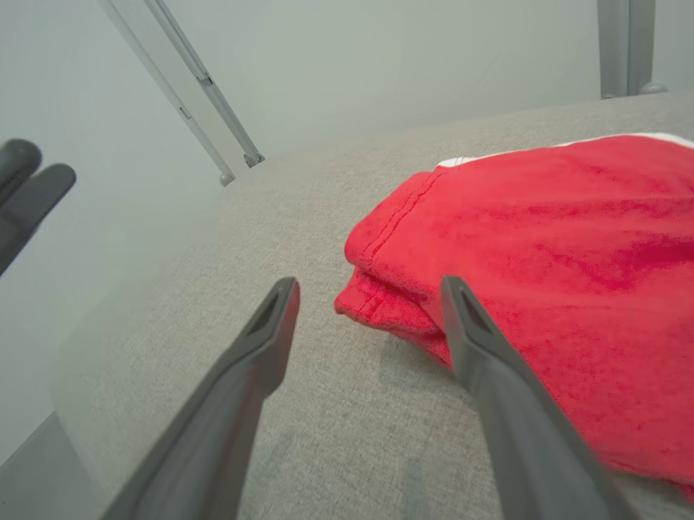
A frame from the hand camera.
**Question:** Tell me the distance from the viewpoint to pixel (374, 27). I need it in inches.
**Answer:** 26.9 inches

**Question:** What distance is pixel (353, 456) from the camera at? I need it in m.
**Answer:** 0.179 metres

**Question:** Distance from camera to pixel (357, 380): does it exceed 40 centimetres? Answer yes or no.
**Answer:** no

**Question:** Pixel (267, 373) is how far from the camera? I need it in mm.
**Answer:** 82 millimetres

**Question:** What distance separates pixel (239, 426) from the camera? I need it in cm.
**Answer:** 6.8 centimetres

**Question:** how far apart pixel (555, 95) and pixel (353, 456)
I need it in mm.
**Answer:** 655 millimetres

